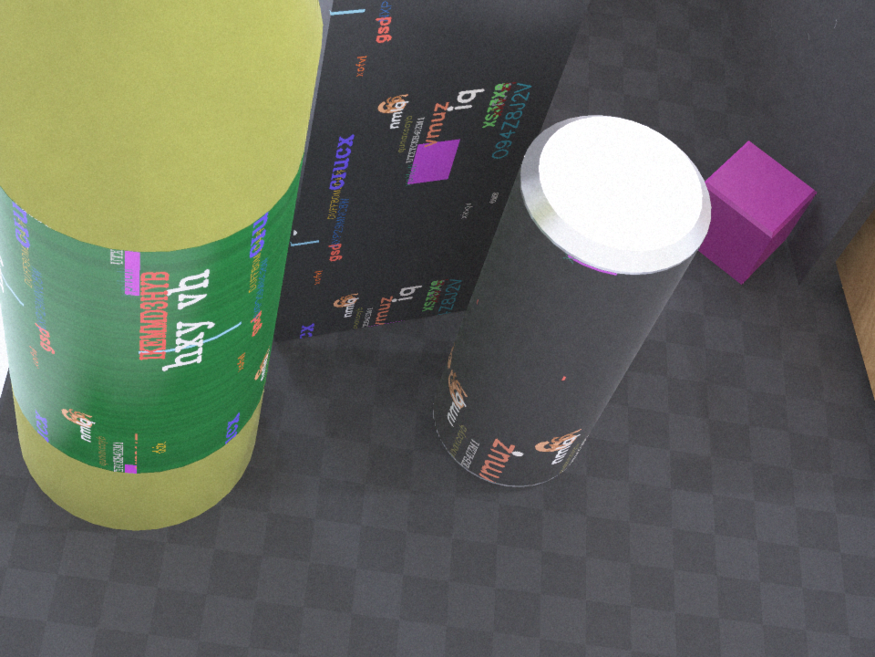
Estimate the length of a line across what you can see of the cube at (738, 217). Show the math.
Physical size: about 4.4 cm
Opposite edges: (708, 257), (780, 164)
Size in the image = sqrt((780 - 708)^2 + (257 - 164)^2) = 118 px
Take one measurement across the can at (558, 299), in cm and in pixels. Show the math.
Physical size: about 5.1 cm
Opposite edges: (486, 257), (640, 347)
Size in the image = sqrt((640 - 486)^2 + (347 - 257)^2) = 178 px
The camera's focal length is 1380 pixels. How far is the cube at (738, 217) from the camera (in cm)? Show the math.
Distance = focal length * physical size / size in the image = 1380 * 4.4 / 118 = 51.5 cm
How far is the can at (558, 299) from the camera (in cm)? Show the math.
Distance = focal length * physical size / size in the image = 1380 * 5.1 / 178 = 39.5 cm
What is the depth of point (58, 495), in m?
0.424
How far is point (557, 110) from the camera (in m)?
0.561
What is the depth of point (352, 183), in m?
0.411
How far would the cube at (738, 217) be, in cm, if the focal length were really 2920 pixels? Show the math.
Distance = focal length * physical size / size in the image = 2920 * 4.4 / 118 = 108.9 cm
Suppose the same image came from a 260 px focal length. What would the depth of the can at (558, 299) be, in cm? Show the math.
Distance = focal length * physical size / size in the image = 260 * 5.1 / 178 = 7.4 cm
